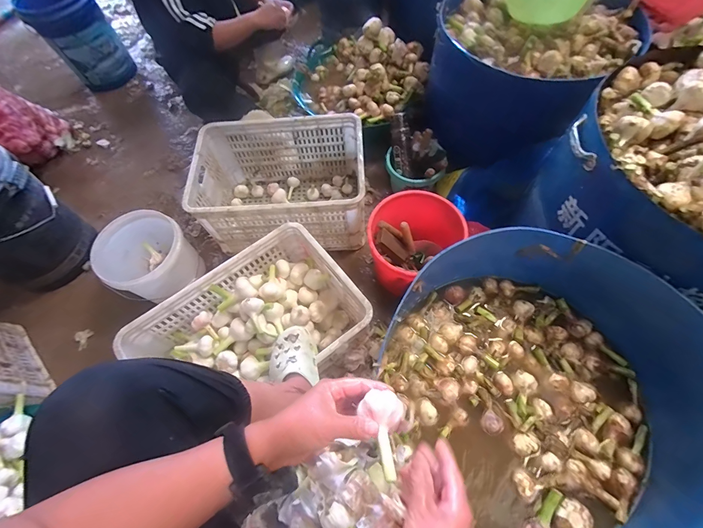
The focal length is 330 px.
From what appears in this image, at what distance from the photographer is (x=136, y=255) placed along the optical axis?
3.608ft

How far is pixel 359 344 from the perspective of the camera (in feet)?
2.97

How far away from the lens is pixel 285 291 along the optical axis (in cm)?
95.0

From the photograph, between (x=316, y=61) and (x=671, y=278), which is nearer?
(x=671, y=278)

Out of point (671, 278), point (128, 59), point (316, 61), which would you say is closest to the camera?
point (671, 278)

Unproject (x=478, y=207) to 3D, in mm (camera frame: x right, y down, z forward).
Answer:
(427, -188, 1106)

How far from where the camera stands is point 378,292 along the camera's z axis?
3.753 ft

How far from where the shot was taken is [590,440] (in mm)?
701

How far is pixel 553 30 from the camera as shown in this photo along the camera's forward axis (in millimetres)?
1012

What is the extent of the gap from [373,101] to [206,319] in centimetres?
95.1

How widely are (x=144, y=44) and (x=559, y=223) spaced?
2.22 metres

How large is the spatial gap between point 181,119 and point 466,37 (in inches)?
51.37

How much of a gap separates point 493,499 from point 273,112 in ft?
4.92

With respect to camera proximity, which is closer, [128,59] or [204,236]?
[204,236]

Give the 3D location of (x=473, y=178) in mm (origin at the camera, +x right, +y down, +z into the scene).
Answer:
(406, -283, 1095)

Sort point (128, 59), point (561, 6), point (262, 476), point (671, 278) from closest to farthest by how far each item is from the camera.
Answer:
1. point (262, 476)
2. point (671, 278)
3. point (561, 6)
4. point (128, 59)

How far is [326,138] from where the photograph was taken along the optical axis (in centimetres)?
114.7

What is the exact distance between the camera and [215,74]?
4.041 ft

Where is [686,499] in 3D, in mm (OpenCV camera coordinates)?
(591, 414, 581)

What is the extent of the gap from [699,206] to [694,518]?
51.4 cm

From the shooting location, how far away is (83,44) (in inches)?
57.98

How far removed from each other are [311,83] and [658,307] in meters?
1.36

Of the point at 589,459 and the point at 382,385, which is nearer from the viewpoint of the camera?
the point at 382,385
